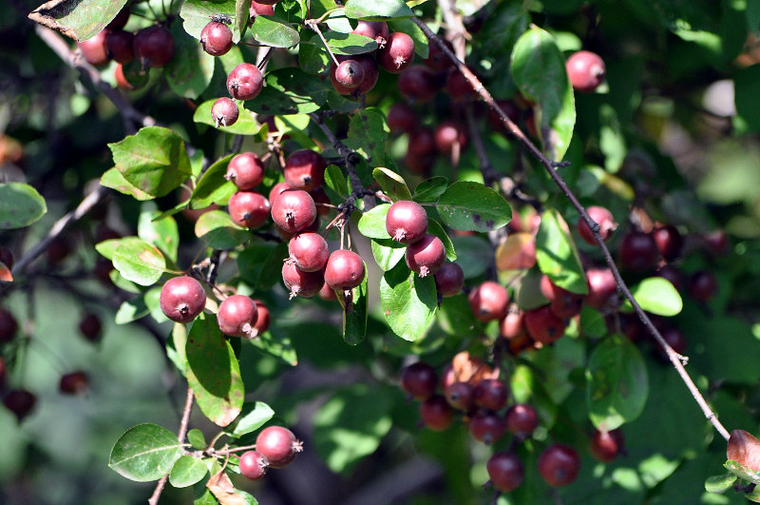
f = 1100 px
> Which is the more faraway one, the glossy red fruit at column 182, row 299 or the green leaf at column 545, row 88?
the green leaf
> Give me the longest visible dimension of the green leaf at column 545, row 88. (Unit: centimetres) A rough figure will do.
5 centimetres
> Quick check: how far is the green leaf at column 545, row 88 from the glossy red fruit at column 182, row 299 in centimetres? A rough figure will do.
15 centimetres
